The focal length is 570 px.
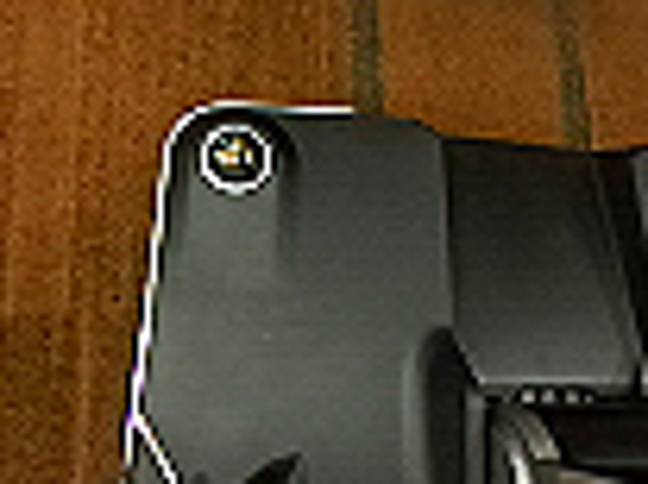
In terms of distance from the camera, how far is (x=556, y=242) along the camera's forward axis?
49.7 cm

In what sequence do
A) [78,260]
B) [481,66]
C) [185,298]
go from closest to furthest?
[185,298], [78,260], [481,66]

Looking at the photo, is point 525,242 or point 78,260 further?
point 78,260

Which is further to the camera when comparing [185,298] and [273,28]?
[273,28]

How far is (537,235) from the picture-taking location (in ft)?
1.63

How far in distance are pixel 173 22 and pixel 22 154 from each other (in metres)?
0.25

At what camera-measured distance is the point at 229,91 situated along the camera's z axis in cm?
75.9

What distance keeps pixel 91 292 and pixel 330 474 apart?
1.334 feet

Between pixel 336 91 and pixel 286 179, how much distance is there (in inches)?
14.03

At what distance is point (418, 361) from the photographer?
43.4 cm

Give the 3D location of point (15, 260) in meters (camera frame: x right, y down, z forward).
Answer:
(-0.346, 0.021, 0.695)

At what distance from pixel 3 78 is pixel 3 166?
0.364 ft

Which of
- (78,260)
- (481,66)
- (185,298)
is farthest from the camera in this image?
(481,66)

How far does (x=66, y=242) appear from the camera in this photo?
2.309ft

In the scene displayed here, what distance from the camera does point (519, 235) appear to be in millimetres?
495

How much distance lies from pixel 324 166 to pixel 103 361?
38.1cm

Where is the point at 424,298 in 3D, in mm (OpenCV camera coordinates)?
(80, 45, 449)

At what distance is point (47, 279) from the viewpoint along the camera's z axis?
69.4 cm

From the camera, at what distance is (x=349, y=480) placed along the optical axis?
1.346 feet

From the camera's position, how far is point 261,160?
0.46 metres

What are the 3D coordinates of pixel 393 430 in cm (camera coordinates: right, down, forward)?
(5.2, 13.9, 41.9)

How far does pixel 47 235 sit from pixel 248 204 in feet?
1.18

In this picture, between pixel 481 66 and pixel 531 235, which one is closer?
pixel 531 235
